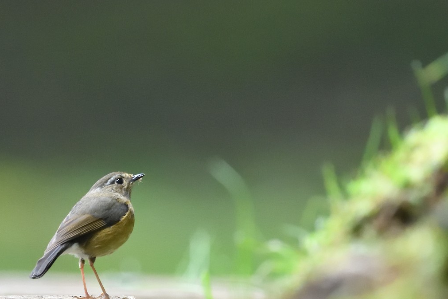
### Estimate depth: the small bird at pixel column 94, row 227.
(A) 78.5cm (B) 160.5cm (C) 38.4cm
(A)

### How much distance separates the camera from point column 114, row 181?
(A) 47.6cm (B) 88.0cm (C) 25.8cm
(B)

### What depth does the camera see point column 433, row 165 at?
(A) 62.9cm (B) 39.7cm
(A)

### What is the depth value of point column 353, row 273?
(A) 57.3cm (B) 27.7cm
(A)

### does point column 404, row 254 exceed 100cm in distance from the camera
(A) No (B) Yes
(A)

